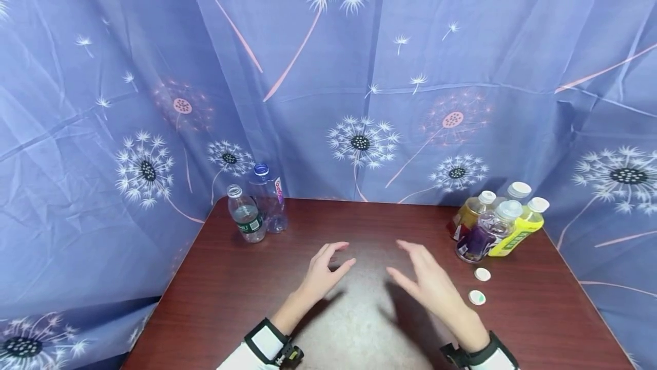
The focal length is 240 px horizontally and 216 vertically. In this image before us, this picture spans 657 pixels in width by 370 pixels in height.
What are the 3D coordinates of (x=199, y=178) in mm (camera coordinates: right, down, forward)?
(-357, -19, 695)

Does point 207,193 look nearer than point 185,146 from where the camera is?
No

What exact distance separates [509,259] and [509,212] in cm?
24.1

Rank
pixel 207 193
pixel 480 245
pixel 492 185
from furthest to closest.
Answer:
pixel 207 193
pixel 492 185
pixel 480 245

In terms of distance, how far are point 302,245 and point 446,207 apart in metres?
0.476

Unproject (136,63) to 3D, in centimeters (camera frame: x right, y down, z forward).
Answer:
(-36.2, -25.7, 46.7)

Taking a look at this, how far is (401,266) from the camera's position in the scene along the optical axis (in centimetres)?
63.3

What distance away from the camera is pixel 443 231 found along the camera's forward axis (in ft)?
2.266

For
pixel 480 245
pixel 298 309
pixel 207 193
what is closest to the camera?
pixel 298 309

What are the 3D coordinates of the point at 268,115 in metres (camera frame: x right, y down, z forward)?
(-0.125, -0.171, 0.541)

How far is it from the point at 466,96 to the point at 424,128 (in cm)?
9.9

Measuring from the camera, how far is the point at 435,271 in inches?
16.61

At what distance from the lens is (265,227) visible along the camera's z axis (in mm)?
721

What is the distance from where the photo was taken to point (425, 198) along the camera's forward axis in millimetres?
734

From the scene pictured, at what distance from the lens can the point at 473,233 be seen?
0.575 metres

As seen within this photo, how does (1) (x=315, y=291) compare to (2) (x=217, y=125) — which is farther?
(2) (x=217, y=125)

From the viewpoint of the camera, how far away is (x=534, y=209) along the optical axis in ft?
1.671

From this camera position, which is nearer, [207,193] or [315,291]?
[315,291]

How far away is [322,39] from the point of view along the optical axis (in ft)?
1.390

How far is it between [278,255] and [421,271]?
1.244 ft

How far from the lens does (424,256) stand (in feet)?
1.442

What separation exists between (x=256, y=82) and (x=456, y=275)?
0.663 metres

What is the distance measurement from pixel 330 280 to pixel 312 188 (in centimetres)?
33.3
